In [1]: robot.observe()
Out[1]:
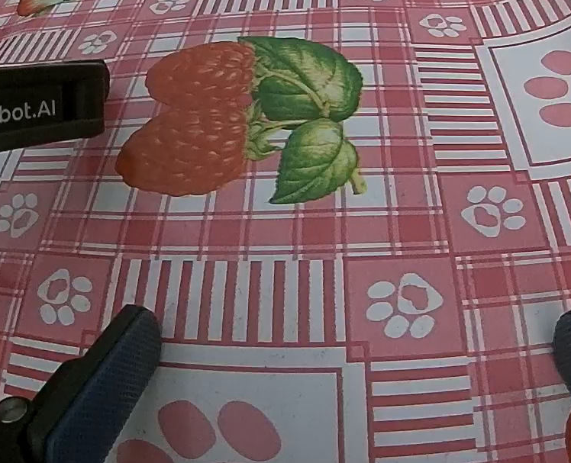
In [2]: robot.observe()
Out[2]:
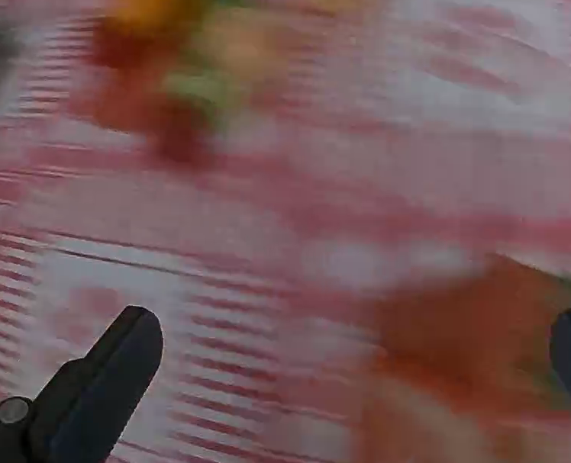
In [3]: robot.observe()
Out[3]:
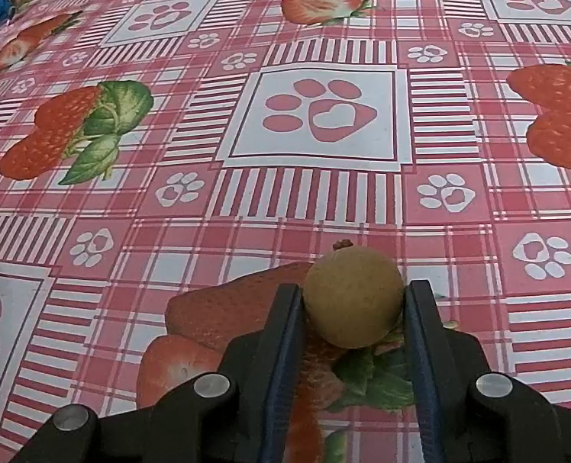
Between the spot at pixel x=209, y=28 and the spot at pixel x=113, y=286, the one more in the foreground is the spot at pixel x=113, y=286.
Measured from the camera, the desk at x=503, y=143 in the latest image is 16.4 centimeters away.
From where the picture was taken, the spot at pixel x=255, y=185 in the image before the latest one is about 15.5 centimeters away.
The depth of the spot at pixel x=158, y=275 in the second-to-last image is 15.4 centimeters.
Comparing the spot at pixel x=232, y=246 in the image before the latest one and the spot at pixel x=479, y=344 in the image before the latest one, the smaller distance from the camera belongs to the spot at pixel x=479, y=344 in the image before the latest one.
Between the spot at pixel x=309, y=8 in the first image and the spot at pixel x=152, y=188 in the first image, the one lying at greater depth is the spot at pixel x=309, y=8 in the first image.
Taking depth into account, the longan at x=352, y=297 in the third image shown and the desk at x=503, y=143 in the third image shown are 9.9 centimeters apart.
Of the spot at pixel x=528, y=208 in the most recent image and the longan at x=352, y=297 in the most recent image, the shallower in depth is the longan at x=352, y=297 in the most recent image.
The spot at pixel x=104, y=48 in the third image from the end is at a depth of 19.1 centimeters.
